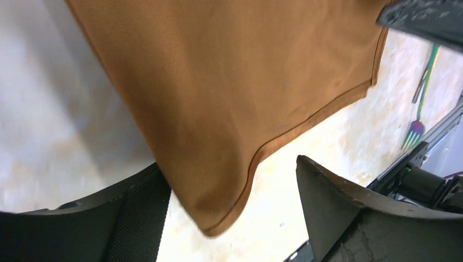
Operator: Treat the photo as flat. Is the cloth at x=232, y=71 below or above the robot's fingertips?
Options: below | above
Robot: above
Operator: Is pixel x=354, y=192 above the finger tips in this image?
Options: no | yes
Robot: no
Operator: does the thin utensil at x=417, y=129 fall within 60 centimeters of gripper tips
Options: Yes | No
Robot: Yes
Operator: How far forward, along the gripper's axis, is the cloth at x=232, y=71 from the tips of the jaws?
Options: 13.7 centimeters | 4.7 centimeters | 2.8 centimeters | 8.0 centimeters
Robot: 4.7 centimeters
